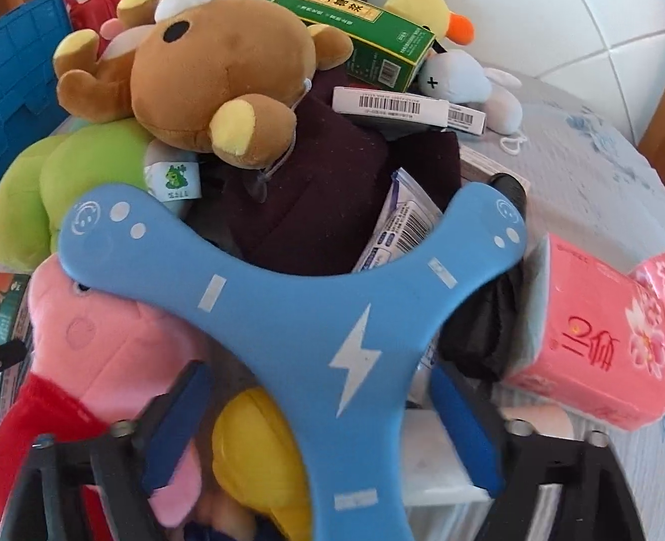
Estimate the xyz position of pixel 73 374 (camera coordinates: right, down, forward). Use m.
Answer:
(-0.107, 0.042, 0.089)

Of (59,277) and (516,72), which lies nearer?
(59,277)

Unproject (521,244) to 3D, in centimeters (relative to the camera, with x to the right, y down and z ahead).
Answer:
(10.4, -1.5, 14.8)

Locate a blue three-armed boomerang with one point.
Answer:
(307, 317)

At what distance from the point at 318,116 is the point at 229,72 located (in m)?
0.057

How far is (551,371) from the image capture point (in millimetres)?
113

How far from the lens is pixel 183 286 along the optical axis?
0.110 metres

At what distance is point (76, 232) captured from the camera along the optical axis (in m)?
0.106

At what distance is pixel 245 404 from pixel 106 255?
0.087 meters

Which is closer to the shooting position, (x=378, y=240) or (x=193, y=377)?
(x=193, y=377)

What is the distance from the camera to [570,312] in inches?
4.70

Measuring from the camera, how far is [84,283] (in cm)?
10.3

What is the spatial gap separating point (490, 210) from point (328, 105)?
111mm

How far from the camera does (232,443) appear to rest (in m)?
0.100

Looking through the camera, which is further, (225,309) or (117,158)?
(117,158)

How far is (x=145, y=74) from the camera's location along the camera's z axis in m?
0.111

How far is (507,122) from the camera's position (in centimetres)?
26.3

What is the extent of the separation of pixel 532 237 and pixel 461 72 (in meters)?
0.162
